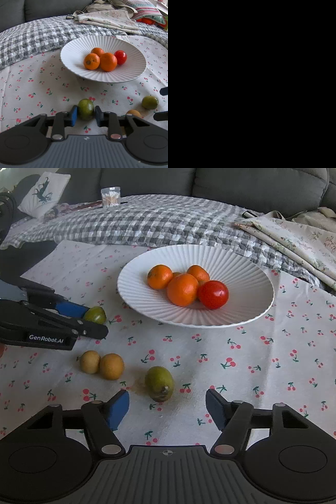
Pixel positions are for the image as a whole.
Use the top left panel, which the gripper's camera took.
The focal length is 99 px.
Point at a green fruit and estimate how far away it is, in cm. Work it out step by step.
Location: (85, 109)
Edges: (85, 98), (85, 120)
Apparent span = 120 − 98 = 22 px
Actual span ≈ 3.3 cm
Depth = focal length × actual span ÷ apparent span = 99 × 3.3 ÷ 22 = 14.8 cm
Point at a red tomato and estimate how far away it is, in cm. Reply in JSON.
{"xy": [120, 57], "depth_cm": 22.1}
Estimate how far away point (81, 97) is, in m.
0.185
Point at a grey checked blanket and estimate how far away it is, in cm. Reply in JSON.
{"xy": [27, 37], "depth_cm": 27.3}
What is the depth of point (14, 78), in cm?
22.0
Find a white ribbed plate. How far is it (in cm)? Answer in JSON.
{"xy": [134, 69], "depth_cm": 20.2}
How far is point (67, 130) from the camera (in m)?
0.142
